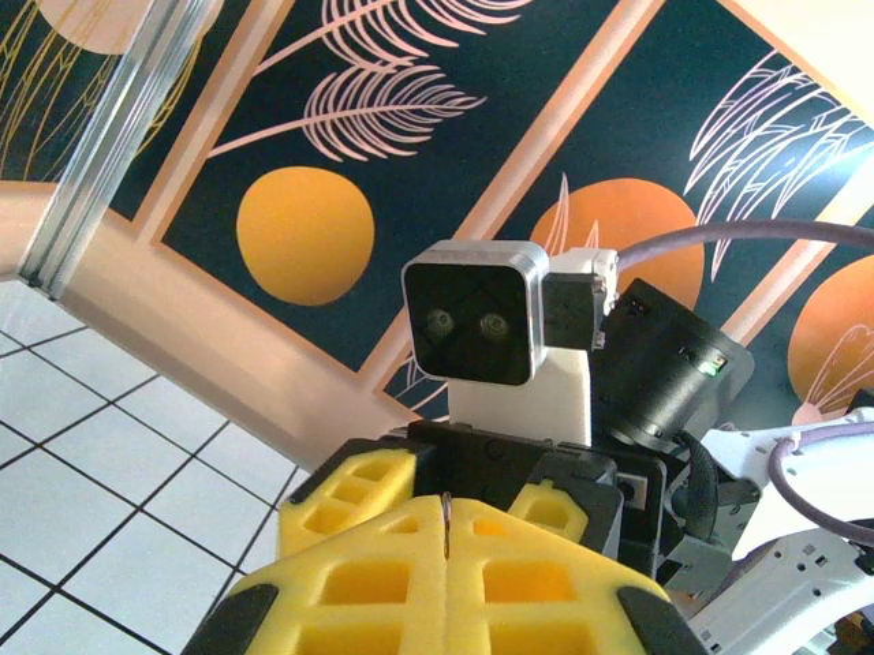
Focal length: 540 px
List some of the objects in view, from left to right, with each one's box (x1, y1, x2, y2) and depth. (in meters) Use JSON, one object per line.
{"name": "clear plastic strip", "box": [20, 0, 212, 299], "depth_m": 0.639}
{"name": "silver depth camera", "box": [401, 240, 549, 386], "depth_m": 0.170}

